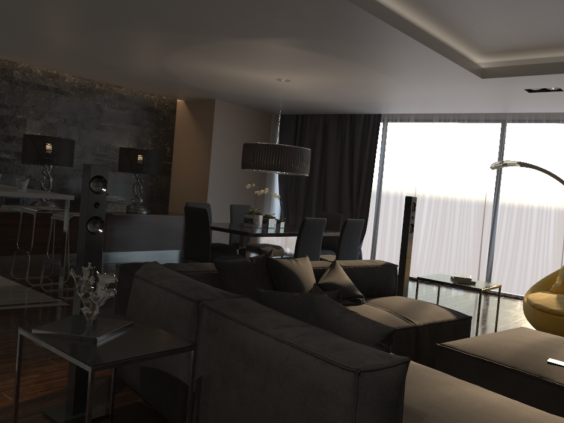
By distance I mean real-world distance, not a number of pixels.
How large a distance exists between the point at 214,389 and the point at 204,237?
3.25m

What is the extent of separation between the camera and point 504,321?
5.61 metres

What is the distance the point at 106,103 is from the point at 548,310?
21.4ft

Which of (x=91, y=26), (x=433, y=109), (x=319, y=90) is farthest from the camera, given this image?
(x=433, y=109)

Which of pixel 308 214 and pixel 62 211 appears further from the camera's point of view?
pixel 308 214

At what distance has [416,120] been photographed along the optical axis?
8035 mm

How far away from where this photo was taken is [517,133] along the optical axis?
23.4 ft

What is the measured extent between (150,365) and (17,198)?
197 inches

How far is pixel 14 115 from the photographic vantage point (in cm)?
715

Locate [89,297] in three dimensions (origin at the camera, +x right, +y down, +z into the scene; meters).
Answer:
(-0.82, 0.37, 2.35)

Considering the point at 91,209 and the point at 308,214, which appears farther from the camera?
the point at 308,214

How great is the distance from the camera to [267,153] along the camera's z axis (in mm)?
5885

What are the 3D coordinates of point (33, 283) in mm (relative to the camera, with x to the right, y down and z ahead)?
(-2609, 759, 5871)

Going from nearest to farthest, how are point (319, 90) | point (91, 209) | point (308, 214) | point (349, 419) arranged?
point (349, 419), point (91, 209), point (319, 90), point (308, 214)

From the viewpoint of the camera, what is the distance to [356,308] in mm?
3633

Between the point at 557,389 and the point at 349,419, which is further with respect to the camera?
the point at 557,389

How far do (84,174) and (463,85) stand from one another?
4.13 meters

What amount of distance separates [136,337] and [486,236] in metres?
6.21

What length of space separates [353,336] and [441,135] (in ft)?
20.6

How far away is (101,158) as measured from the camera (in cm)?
804

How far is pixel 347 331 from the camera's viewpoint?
7.06 ft

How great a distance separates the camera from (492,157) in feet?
24.0

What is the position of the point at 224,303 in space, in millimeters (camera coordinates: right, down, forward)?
(-259, 417, 2443)
